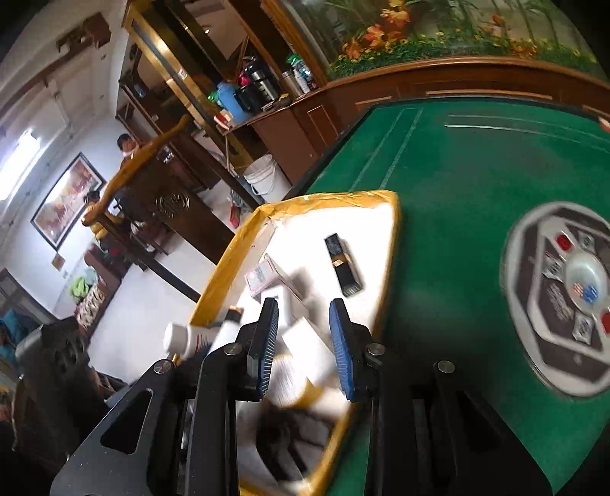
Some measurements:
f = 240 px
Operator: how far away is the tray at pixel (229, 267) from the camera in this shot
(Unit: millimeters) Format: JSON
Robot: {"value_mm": 269}
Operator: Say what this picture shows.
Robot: A robotic gripper is held above a yellow-edged container of small items on a green game table in a furnished room.
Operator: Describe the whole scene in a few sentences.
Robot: A black two-fingered gripper reaches over a white container with yellow edging, which holds small boxes, bottles and a black item with a gold band. The container sits on a green table with a round grey and black panel in its middle. Behind it are a tiled room with wooden furniture, a framed picture on the wall and a glass-fronted display of plants and orange flowers.
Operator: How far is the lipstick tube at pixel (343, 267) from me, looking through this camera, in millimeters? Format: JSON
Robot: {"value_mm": 211}
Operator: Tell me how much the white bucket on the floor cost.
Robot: Can't tell from the photo.
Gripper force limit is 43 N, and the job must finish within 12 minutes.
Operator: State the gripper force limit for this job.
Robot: The gripper force limit is 43 N.
